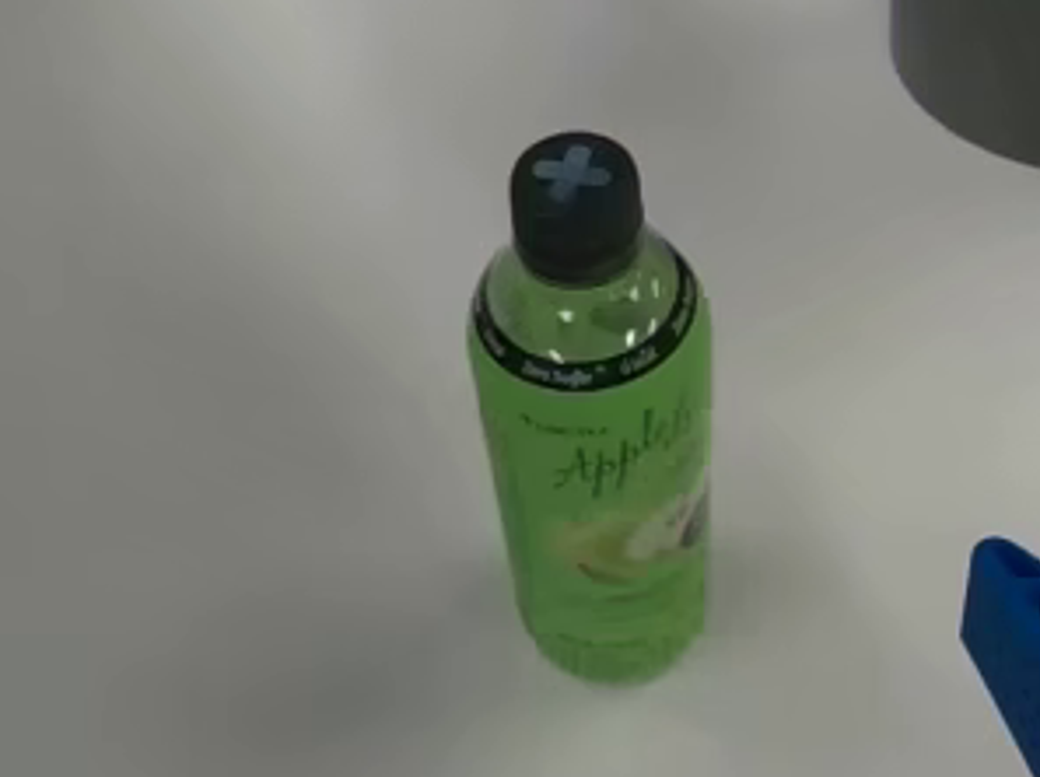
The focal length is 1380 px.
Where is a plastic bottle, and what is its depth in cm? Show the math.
Location: (593, 369)
Edge pixels: (481, 407), (709, 407)
Apparent size = 709 − 481 = 228 px
True size ≈ 5.9 cm
Distance from the camera = focal length × true size / apparent size = 1380 × 5.9 / 228 = 35.7 cm
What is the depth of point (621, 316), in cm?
33.1
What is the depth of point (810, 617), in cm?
45.4
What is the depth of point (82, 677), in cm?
45.9
